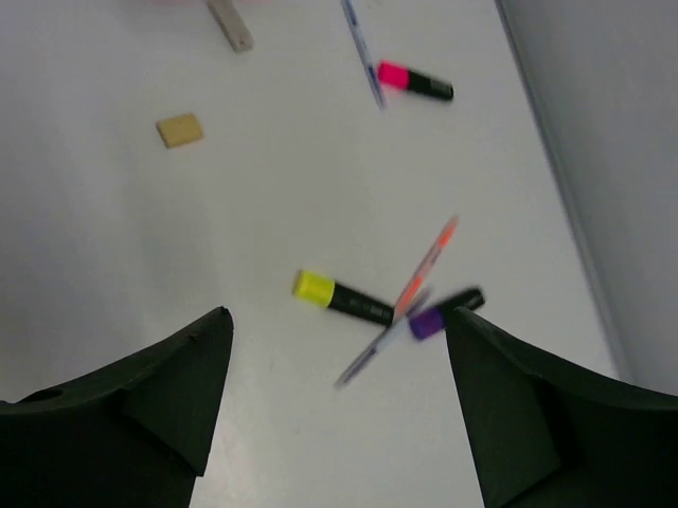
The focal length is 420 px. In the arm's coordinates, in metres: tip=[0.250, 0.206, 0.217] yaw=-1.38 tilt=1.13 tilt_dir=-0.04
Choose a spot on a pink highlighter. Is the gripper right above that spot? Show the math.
Pink highlighter: pixel (394, 74)
Going straight down, the gripper lands at: (222, 339)
Gap right in the picture ~ 0.172 m
Gap up in the picture ~ 0.302 m
Picture right, in the arm's axes = (cos(yaw), sin(yaw)) = (cos(-1.38), sin(-1.38)) = (0.190, -0.982)
Picture up, in the arm's axes = (-sin(yaw), cos(yaw)) = (0.982, 0.190)
Move = gap right * picture right + gap up * picture up = 0.172 * (0.190, -0.982) + 0.302 * (0.982, 0.190) = (0.329, -0.112) m
Goal = tip + move = (0.250, 0.206) + (0.329, -0.112) = (0.579, 0.094) m
Length of the move = sqrt(0.329**2 + (-0.112)**2) = 0.348 m
Lined up (within 0.02 m)? 0.348 >= 0.02, so no
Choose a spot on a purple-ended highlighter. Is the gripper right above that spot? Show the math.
Purple-ended highlighter: pixel (427, 323)
Going straight down, the gripper lands at: (222, 339)
Gap right in the picture ~ 0.207 m
Gap up in the picture ~ 0.018 m
Picture right, in the arm's axes = (cos(yaw), sin(yaw)) = (cos(-1.38), sin(-1.38)) = (0.190, -0.982)
Picture up, in the arm's axes = (-sin(yaw), cos(yaw)) = (0.982, 0.190)
Move = gap right * picture right + gap up * picture up = 0.207 * (0.190, -0.982) + 0.018 * (0.982, 0.190) = (0.057, -0.200) m
Goal = tip + move = (0.250, 0.206) + (0.057, -0.200) = (0.307, 0.006) m
Length of the move = sqrt(0.057**2 + (-0.200)**2) = 0.208 m
Lined up (within 0.02 m)? 0.208 >= 0.02, so no
